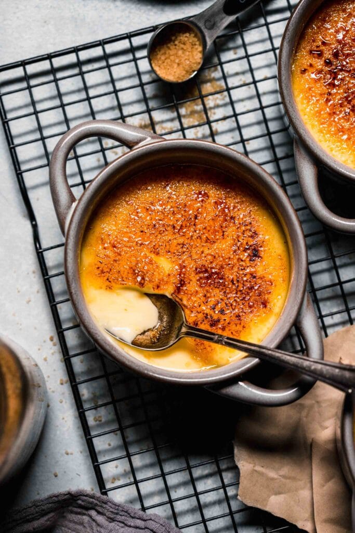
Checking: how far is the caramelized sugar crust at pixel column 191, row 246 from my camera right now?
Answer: 45.6cm
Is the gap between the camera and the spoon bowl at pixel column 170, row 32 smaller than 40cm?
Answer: no
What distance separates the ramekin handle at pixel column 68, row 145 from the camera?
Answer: 44.3cm
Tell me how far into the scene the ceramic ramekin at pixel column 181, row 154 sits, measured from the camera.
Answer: 45.0cm
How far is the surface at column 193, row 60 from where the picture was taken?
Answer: 48.7cm
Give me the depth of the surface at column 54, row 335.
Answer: 49.4cm
